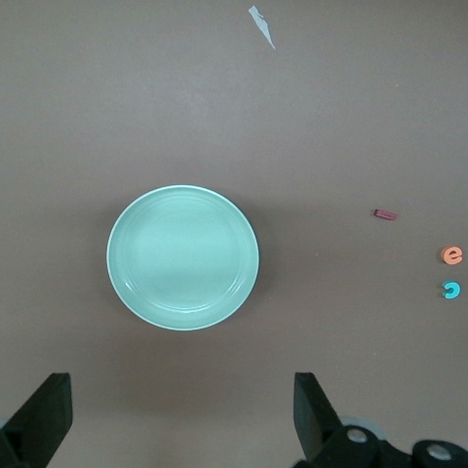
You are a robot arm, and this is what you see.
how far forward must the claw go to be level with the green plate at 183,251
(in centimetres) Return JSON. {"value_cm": 34.4}
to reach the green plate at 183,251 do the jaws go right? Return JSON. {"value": false}
